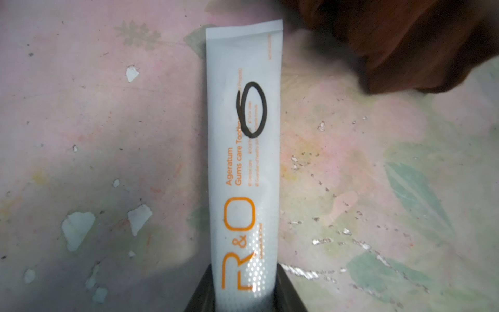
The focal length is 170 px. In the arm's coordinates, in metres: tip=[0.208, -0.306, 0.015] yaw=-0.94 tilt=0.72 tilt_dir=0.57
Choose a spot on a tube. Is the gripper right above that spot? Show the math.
Tube: pixel (243, 162)
Spot straight below the gripper: (245, 261)
Gap right in the image ≈ -0.002 m
Gap up in the image ≈ 0.048 m
Image right, in the arm's axes = (cos(yaw), sin(yaw)) = (cos(-0.94), sin(-0.94)) = (0.590, -0.808)
Image up, in the arm's axes = (-sin(yaw), cos(yaw)) = (0.808, 0.590)
Move = gap right · image right + gap up · image up = -0.002 · (0.590, -0.808) + 0.048 · (0.808, 0.590) = (0.038, 0.030) m
Goal = tip + move = (0.208, -0.306) + (0.038, 0.030) = (0.246, -0.276) m
Distance to move = √(0.038² + 0.030²) = 0.048 m
Lined up (within 0.02 m)? 0.048 ≥ 0.02, so no
